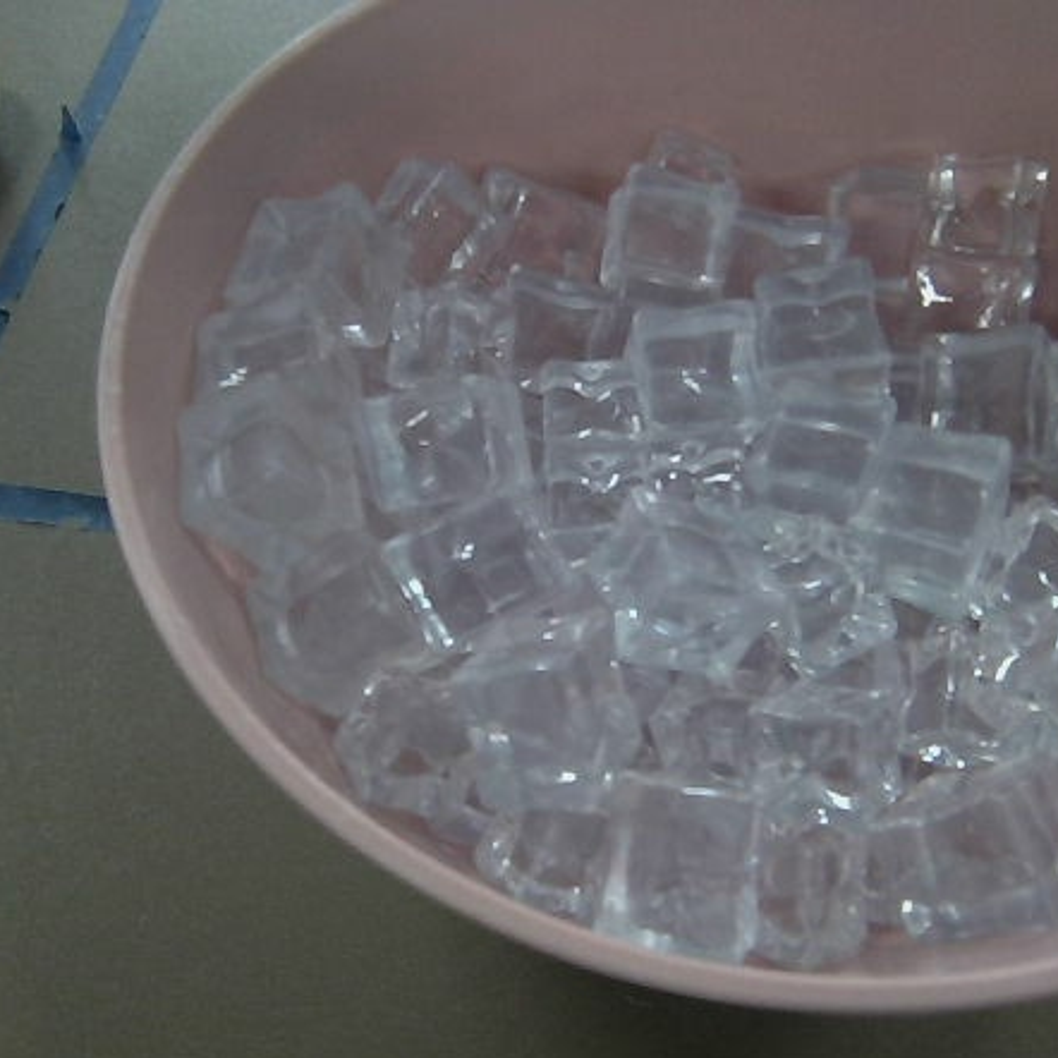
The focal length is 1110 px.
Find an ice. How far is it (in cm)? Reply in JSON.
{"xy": [683, 879], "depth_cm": 16.0}
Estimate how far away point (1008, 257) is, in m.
0.224
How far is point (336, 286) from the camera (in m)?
0.197
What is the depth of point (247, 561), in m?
0.175
